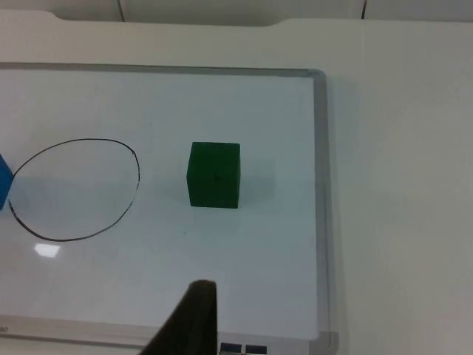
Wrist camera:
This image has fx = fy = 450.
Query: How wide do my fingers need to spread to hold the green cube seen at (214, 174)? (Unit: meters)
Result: Around 0.05 meters
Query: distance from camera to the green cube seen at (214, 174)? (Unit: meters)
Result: Around 0.42 meters
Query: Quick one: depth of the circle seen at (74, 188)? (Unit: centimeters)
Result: Around 49 centimeters
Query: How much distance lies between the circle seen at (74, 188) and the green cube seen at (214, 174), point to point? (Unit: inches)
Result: Around 7 inches
